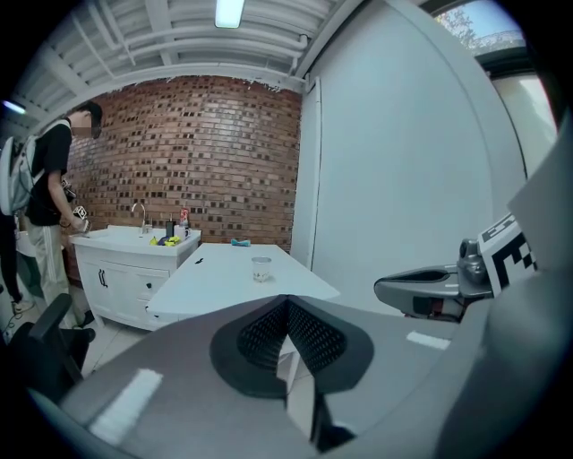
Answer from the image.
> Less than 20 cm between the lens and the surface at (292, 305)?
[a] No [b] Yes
b
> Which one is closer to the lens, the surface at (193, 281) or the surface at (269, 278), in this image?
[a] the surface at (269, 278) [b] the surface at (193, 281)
b
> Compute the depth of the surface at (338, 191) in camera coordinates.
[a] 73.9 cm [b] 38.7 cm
a
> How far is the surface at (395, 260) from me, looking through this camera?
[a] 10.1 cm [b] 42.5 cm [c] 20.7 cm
b
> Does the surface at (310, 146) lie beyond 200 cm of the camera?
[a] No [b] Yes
a
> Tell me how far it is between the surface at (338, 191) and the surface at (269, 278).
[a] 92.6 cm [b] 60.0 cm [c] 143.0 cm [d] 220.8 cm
b
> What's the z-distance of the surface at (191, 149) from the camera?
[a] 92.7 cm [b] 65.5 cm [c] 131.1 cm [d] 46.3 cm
a
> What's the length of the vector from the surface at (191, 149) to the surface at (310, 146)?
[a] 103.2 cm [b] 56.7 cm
a
